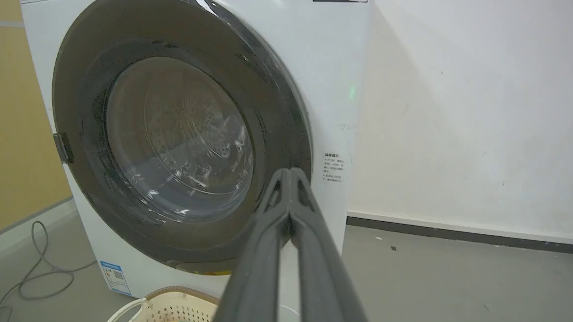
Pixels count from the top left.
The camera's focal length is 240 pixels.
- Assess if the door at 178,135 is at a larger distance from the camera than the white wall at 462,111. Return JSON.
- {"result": false}
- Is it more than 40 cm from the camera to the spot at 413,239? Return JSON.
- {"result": true}
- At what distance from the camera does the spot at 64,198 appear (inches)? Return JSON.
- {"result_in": 40}
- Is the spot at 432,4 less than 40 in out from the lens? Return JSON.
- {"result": true}
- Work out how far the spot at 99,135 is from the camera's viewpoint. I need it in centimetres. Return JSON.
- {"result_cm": 45}
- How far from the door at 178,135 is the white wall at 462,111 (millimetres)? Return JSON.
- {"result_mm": 817}
